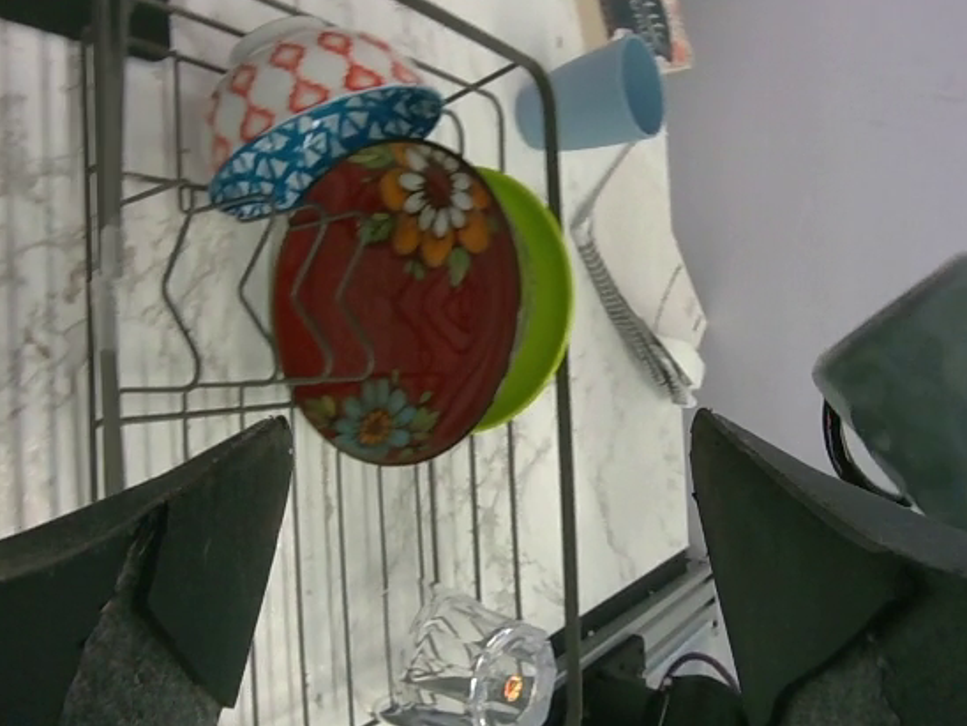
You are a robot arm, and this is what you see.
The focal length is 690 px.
Prompt: Ignoring horizontal offset, is the light blue cup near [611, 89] down or up from the red plate near [399, 264] in the frame?
Options: down | up
Response: up

Prompt: To move the light blue cup near [611, 89] onto the spot where the lime-green dish near [544, 257] is, which way and how far in camera left/right, up/down and forward/back?
Options: left 0.059 meters / down 0.142 meters / back 0.144 meters | left 0.059 meters / up 0.142 meters / back 0.144 meters | right 0.059 meters / up 0.142 meters / back 0.144 meters | right 0.059 meters / down 0.142 meters / back 0.144 meters
Response: left 0.059 meters / down 0.142 meters / back 0.144 meters

Prompt: Would a robot that picked up the red plate near [399, 264] and carried it to the light blue cup need to move it farther from the camera or closer to the camera?
Options: farther | closer
Response: farther

Prompt: In the wrist camera image, does the red plate near [399, 264] need to be moved right or left to be at the light blue cup?
Options: right | left
Response: right

